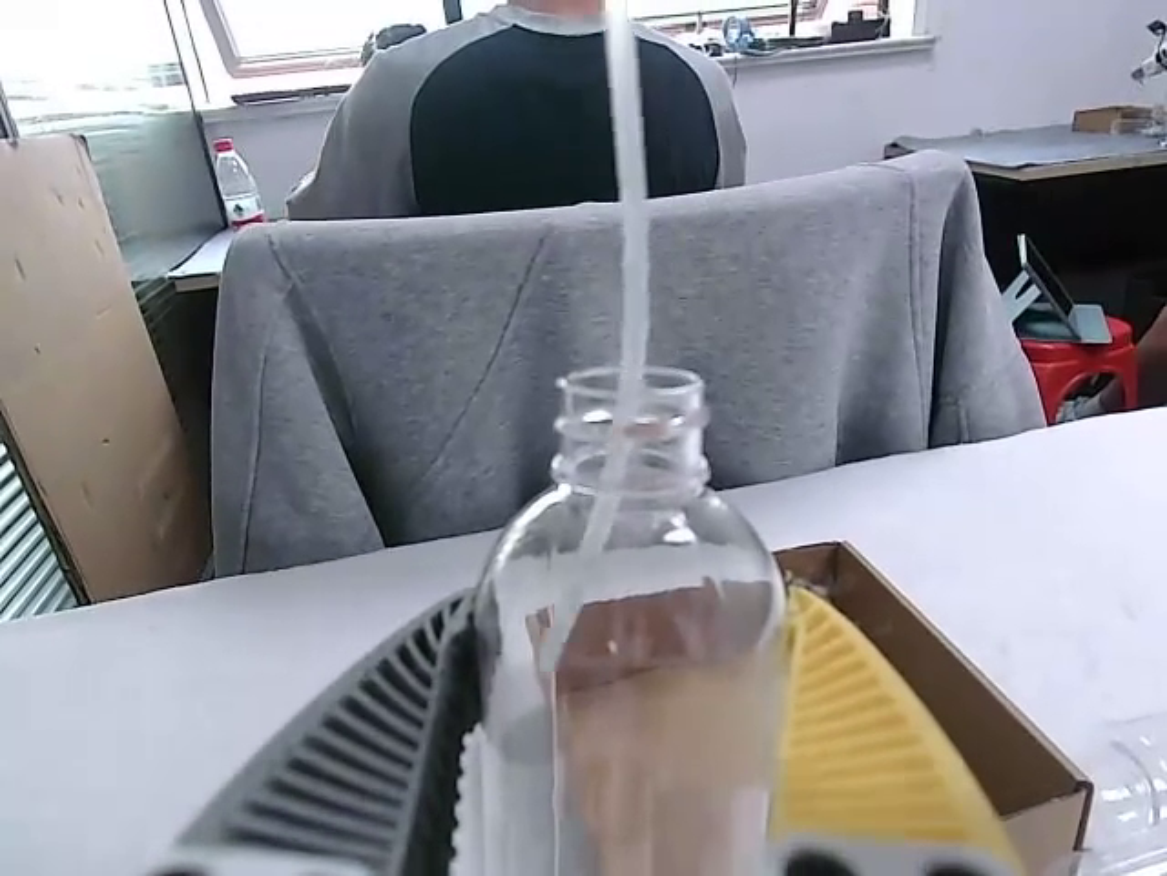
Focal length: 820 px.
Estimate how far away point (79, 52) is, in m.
1.280
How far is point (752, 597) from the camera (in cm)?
10.4
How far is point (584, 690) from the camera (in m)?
0.100
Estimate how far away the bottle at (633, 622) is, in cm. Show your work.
Physical size ≈ 4.0 cm
Opposite edges: (476, 622), (783, 622)
Size in the image = 783 − 476 = 307 px
Distance = focal length × physical size / size in the image = 820 × 4.0 / 307 = 10.7 cm
